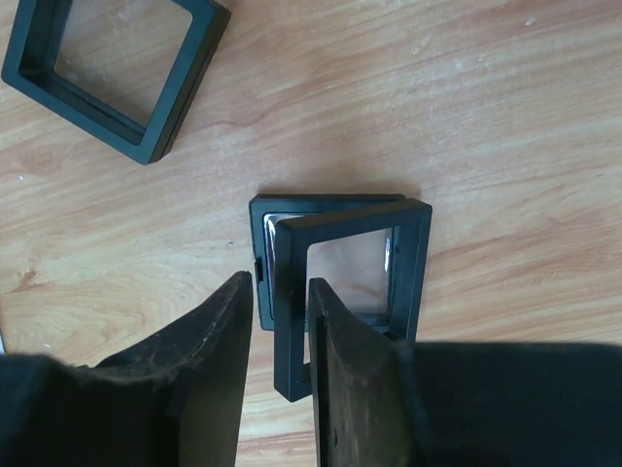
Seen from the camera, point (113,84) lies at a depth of 17.9 centimeters.
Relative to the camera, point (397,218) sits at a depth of 16.3 centimeters.
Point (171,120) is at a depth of 16.8 centimeters.
